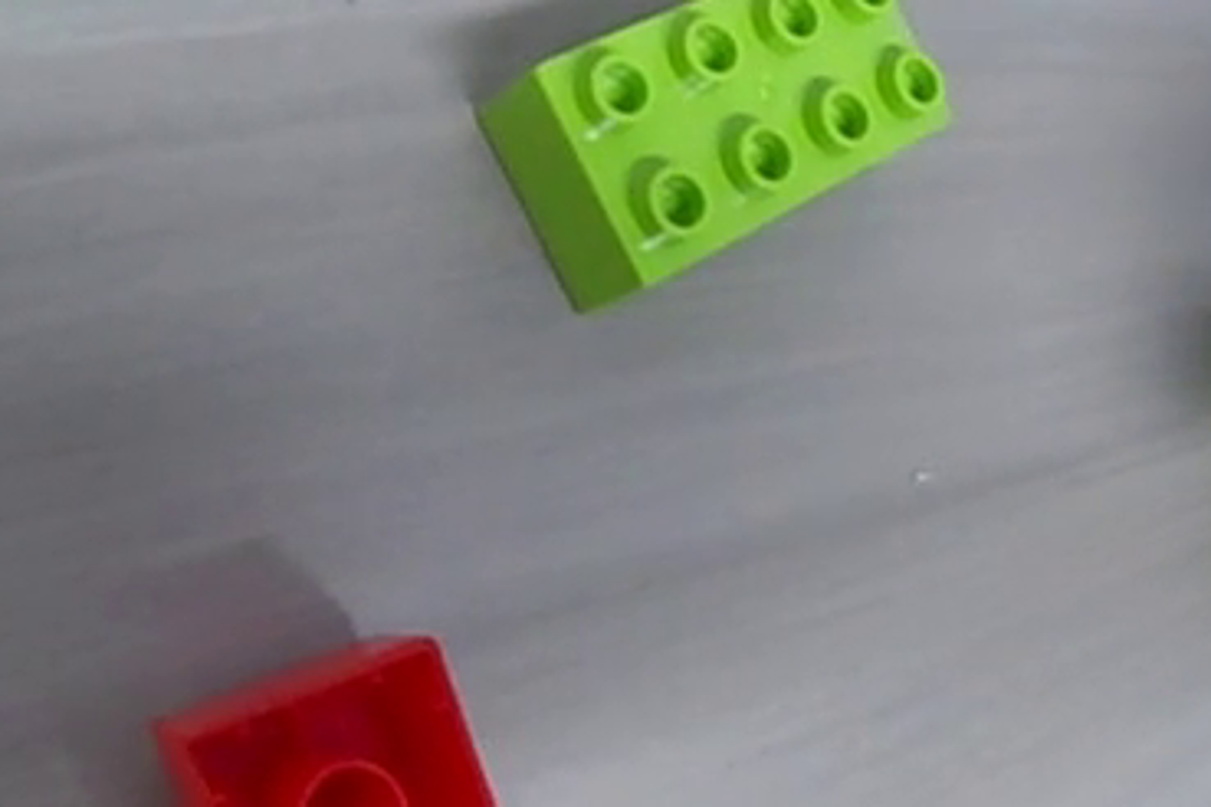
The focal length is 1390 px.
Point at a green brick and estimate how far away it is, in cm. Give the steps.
Pixel: (690, 129)
Opposite edges: (668, 14), (772, 222)
Size in pixels = √((772 − 668)² + (222 − 14)²) = 233 px
Actual size ≈ 3.2 cm
Distance from the camera = focal length × actual size ÷ size in pixels = 1390 × 3.2 ÷ 233 = 19.1 cm
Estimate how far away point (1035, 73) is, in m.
0.25
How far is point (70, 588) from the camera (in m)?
0.15
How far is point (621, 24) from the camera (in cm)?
19.9
